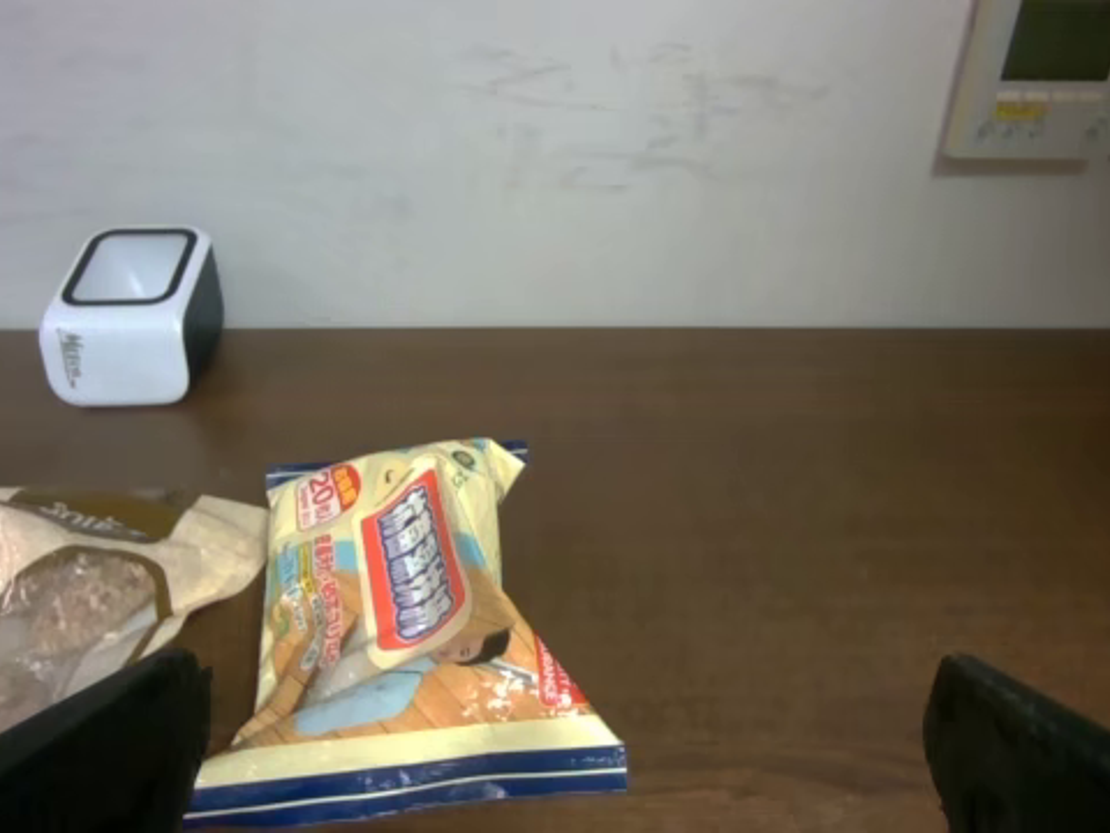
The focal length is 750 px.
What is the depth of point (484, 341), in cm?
61.1
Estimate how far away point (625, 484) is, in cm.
43.7
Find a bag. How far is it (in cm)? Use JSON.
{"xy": [424, 709], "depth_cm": 23.4}
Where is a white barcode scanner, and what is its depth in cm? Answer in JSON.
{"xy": [132, 322], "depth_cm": 48.0}
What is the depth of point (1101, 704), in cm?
30.5
